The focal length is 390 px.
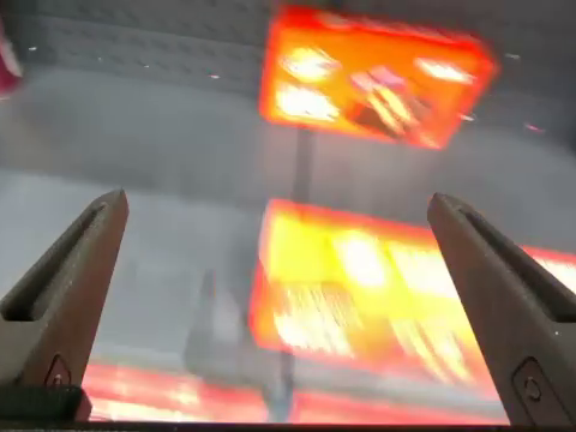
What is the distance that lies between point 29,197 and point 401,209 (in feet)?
1.128

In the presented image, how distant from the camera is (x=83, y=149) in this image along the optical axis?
0.366 m

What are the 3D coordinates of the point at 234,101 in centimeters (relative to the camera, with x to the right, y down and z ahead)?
(-6.1, -12.9, 43.5)

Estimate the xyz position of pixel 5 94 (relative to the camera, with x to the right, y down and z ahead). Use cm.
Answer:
(-30.0, -13.0, 38.5)

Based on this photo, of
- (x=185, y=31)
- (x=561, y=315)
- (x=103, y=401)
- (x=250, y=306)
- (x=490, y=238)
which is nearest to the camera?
(x=561, y=315)

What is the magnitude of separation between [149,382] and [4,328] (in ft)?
0.728

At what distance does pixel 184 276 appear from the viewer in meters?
0.312

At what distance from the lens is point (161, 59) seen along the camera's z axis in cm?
39.6

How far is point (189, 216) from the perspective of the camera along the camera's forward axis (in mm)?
346

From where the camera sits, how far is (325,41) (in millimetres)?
355

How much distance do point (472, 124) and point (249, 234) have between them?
0.300m

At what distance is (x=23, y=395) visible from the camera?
5.8 centimetres

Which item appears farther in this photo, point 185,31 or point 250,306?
point 185,31

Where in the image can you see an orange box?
(397, 288)

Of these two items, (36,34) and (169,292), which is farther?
(36,34)

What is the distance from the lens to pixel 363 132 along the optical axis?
43.5 centimetres

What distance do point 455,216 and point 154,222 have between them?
0.902ft

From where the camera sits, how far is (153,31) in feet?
1.226
